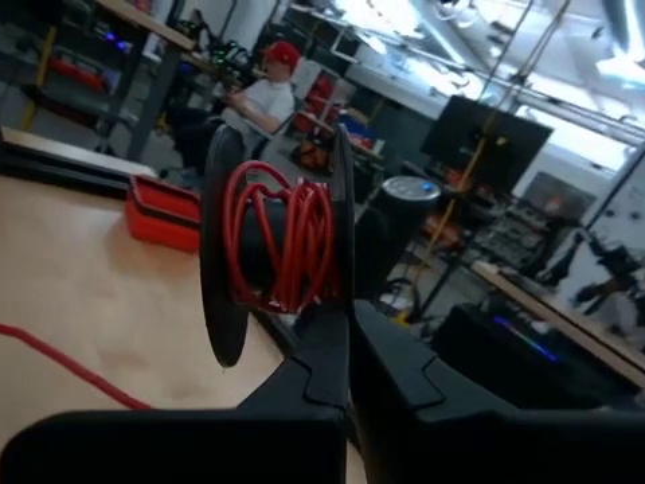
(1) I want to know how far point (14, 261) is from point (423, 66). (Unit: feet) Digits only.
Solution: 18
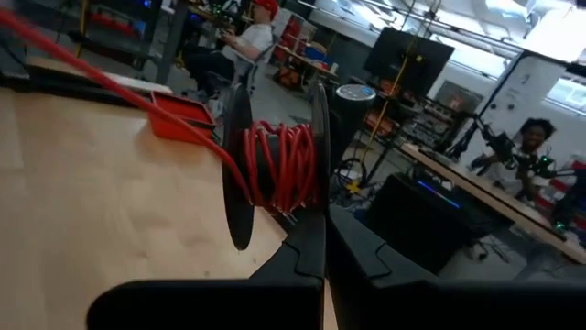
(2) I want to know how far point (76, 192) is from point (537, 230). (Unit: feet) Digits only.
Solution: 7
